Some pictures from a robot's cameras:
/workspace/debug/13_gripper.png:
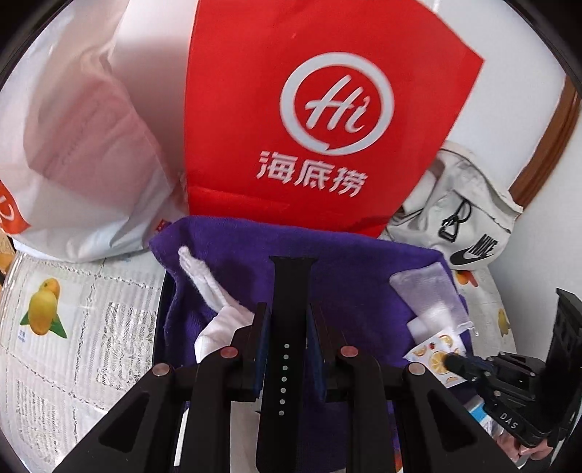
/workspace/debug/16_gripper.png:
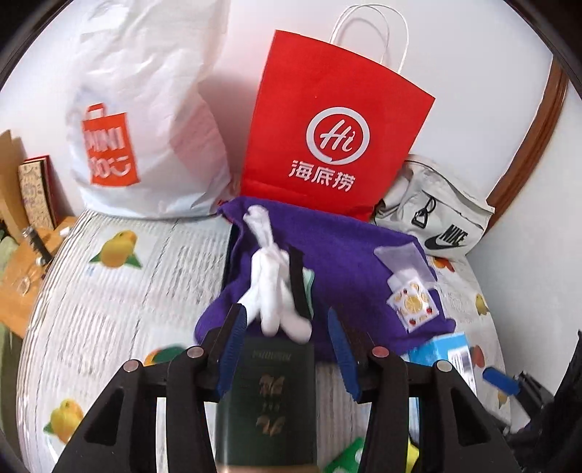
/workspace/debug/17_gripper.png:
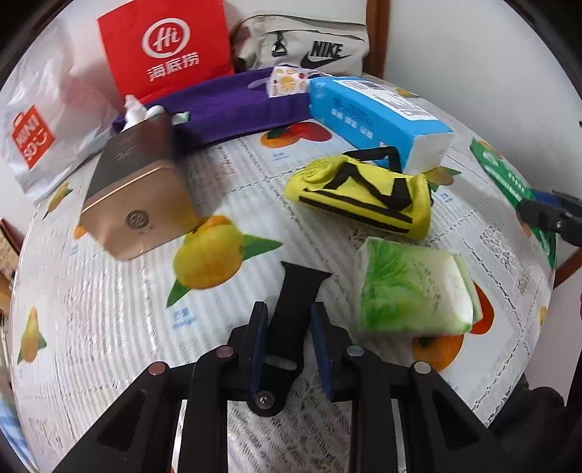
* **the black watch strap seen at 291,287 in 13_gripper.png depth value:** 13.2 centimeters
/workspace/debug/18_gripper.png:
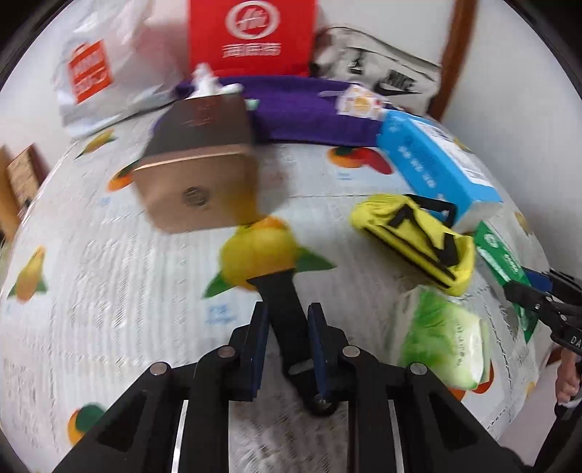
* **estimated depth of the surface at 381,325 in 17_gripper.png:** 9.5 centimeters
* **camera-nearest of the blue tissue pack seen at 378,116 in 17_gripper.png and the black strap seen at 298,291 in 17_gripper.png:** The black strap
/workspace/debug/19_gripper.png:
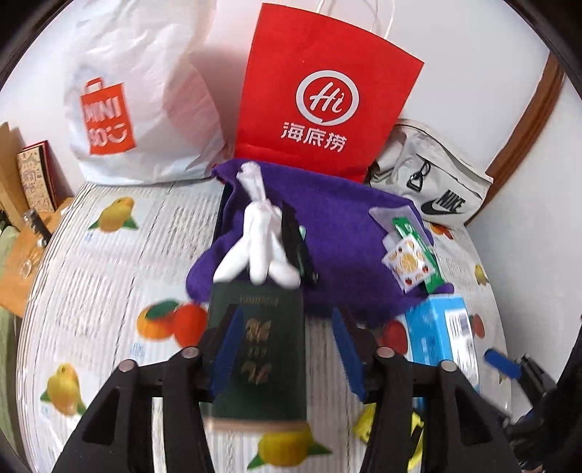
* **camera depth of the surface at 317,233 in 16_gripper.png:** 34.6 centimeters
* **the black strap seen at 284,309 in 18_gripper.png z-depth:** 12.7 centimeters
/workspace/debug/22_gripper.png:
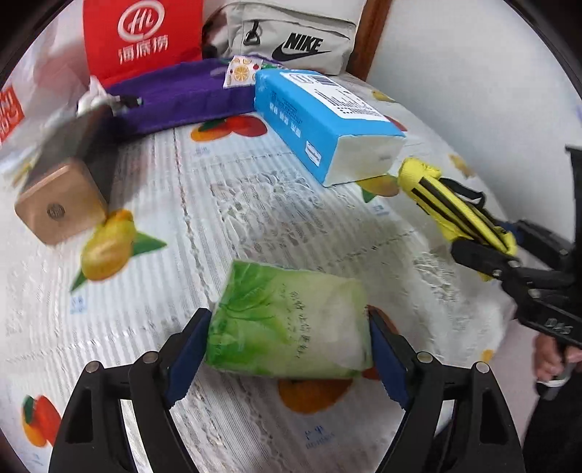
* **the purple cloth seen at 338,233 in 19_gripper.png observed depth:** 31.9 centimeters
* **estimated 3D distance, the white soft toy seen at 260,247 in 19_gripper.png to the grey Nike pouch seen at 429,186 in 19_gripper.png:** 35.3 centimeters
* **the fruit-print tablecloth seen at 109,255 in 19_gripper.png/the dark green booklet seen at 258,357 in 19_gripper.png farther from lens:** The fruit-print tablecloth
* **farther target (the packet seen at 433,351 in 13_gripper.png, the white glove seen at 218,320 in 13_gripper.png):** The packet
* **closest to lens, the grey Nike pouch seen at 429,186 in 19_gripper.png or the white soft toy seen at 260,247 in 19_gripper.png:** The white soft toy
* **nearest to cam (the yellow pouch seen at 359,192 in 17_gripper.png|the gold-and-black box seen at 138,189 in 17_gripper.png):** The gold-and-black box
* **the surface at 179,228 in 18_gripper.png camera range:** 14.9 centimeters
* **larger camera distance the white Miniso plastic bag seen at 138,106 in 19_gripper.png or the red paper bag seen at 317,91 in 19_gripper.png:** The red paper bag
